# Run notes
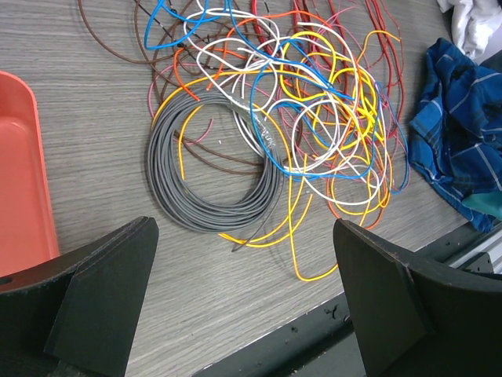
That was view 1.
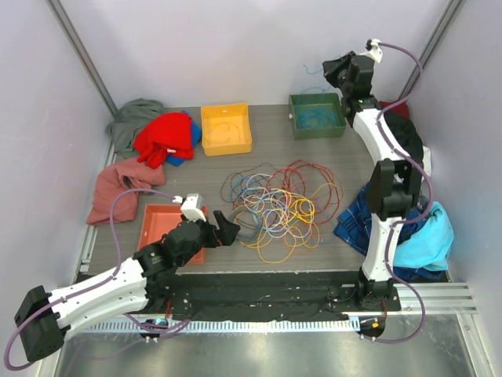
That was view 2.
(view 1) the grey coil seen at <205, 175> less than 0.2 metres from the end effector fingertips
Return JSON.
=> {"value": true}
